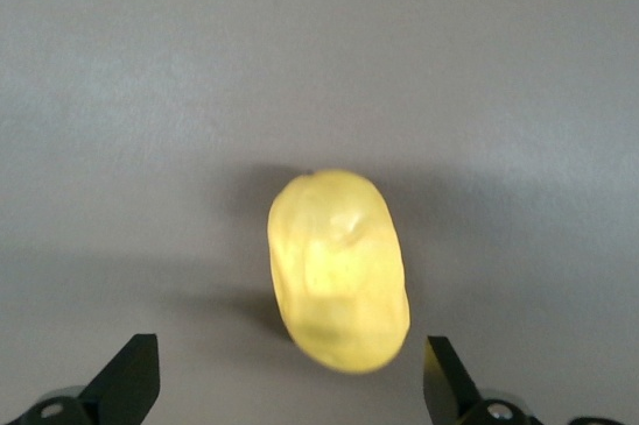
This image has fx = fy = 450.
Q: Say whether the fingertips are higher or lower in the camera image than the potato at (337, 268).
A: The fingertips are lower in the camera image.
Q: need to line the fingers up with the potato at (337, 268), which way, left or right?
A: The potato at (337, 268)? right.
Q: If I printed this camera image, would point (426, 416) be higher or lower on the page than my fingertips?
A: In the camera image, point (426, 416) appears lower than the fingertips.
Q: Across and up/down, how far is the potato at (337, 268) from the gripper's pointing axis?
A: Move 0.017 metres to the right and 0.034 metres up.
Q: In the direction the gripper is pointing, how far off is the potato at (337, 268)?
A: 0.008 metres in the pointing direction.
